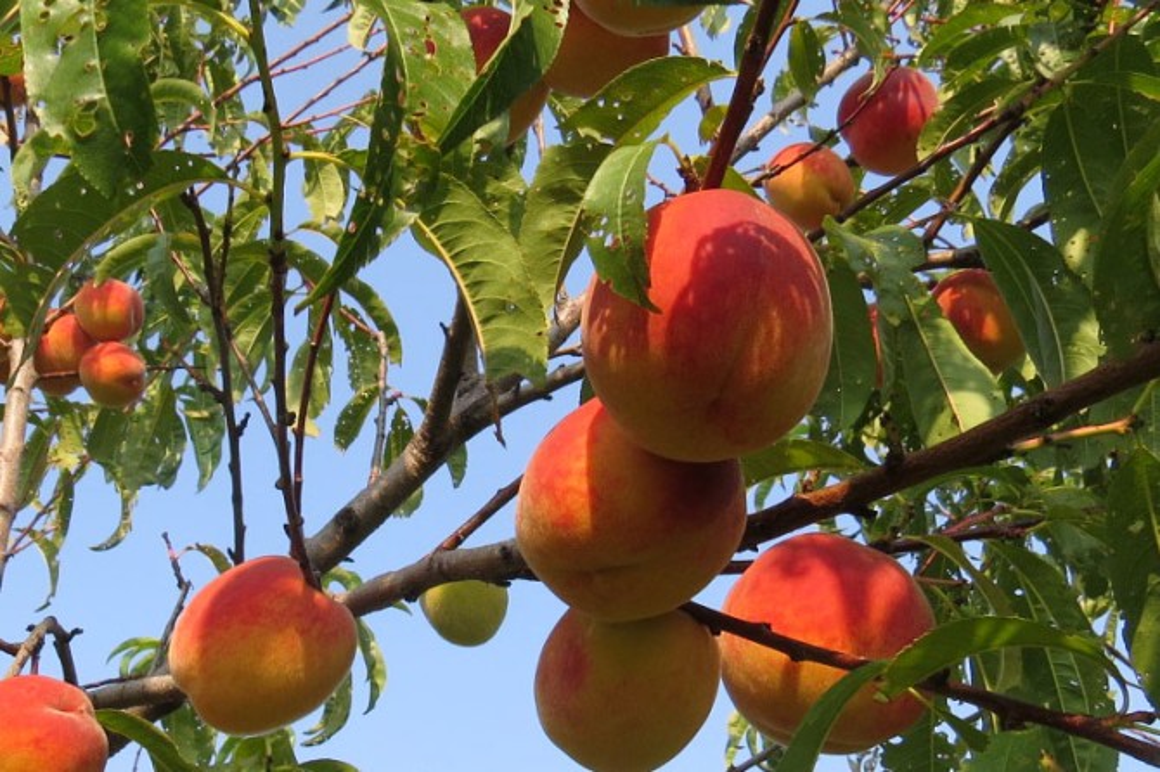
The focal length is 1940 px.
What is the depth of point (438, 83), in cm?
57.1
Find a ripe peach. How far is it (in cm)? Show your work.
Location: (714, 329)
Endpoints: (658, 454), (766, 205)
Apparent size = √((766 - 658)² + (454 - 205)²) = 271 px
Real size ≈ 7.9 cm
Depth = focal length · real size / apparent size = 1940 · 7.9 / 271 = 56.6 cm
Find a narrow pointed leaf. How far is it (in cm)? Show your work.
Location: (489, 281)
Endpoints: (442, 180), (535, 378)
Apparent size = √((535 - 442)² + (378 - 180)²) = 219 px
Real size ≈ 7.1 cm
Depth = focal length · real size / apparent size = 1940 · 7.1 / 219 = 62.9 cm
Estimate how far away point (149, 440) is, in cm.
115.0
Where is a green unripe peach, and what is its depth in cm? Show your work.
Location: (466, 610)
Endpoints: (419, 606), (506, 611)
Apparent size = √((506 - 419)² + (611 - 606)²) = 87 px
Real size ≈ 5.1 cm
Depth = focal length · real size / apparent size = 1940 · 5.1 / 87 = 113.7 cm
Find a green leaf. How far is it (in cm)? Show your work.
Location: (979, 643)
Endpoints: (890, 662), (1098, 641)
Apparent size = √((1098 - 890)² + (662 - 641)²) = 209 px
Real size ≈ 6.2 cm
Depth = focal length · real size / apparent size = 1940 · 6.2 / 209 = 57.6 cm
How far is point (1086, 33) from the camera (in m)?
0.718
